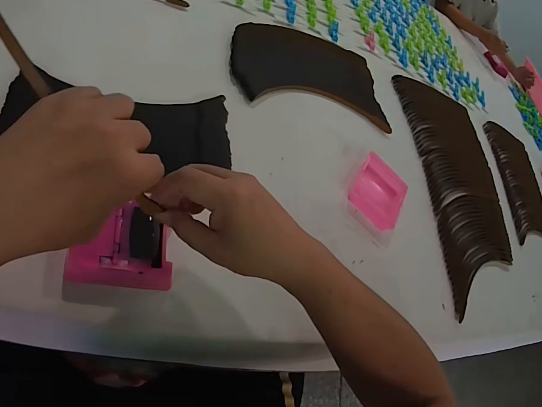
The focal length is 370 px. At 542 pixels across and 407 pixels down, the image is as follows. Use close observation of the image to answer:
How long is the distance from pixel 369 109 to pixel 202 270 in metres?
0.439

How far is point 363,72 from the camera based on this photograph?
2.330 ft

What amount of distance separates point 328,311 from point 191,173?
173 millimetres

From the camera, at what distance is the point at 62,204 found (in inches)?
6.58

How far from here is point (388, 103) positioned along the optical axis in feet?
2.297

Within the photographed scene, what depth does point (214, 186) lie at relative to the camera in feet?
0.949

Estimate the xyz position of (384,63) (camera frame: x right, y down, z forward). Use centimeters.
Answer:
(27.7, -30.8, 77.3)

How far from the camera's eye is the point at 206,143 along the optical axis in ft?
1.567

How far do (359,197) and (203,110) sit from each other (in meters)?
0.262

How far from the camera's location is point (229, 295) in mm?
411

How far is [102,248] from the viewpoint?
33.1 cm

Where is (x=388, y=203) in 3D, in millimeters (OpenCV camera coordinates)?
(194, -1, 577)

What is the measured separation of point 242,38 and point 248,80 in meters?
0.107

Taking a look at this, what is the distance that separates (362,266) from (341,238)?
5.1 centimetres

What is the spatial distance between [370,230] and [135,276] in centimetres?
34.9

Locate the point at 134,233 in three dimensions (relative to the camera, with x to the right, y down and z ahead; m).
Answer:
(-0.136, 0.030, 0.352)

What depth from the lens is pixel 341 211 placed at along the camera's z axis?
1.744 feet

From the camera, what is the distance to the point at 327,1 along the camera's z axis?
0.797 m
